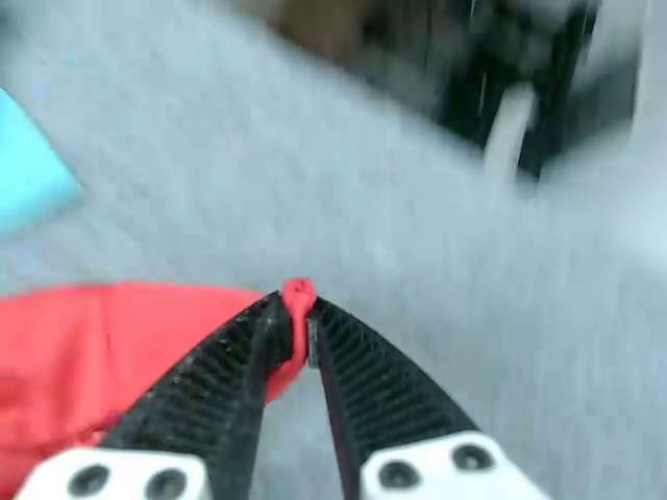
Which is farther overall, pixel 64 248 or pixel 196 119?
pixel 196 119

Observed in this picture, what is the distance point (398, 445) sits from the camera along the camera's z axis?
3.19 inches

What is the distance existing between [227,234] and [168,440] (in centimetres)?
21.7

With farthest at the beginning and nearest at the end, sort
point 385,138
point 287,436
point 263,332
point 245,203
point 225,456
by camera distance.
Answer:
point 385,138 → point 245,203 → point 287,436 → point 263,332 → point 225,456

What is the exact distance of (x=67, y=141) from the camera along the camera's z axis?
284 millimetres

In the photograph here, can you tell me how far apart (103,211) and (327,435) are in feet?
0.599

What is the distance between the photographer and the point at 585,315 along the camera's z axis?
342 mm

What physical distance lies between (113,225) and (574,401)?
31.5 cm

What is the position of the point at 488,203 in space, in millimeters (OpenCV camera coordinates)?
(118, -29, 351)

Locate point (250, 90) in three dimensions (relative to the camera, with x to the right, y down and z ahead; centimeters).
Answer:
(-5.4, -10.6, 32.9)

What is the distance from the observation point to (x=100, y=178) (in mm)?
282

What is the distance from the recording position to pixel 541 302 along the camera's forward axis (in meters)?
0.336

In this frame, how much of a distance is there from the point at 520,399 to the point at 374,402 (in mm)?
256

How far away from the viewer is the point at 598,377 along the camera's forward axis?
32.9cm

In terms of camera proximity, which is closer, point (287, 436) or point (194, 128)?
point (287, 436)

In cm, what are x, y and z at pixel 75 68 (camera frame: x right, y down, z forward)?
(-15.9, -11.0, 30.0)

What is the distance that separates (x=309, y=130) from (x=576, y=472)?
286 mm

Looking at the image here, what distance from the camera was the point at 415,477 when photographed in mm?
74

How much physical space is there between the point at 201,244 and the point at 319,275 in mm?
75

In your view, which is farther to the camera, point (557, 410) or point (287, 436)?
point (557, 410)

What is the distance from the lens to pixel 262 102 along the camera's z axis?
12.95 inches

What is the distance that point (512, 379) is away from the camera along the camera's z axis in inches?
12.24

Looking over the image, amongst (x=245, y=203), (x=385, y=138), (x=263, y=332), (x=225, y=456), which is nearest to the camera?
(x=225, y=456)
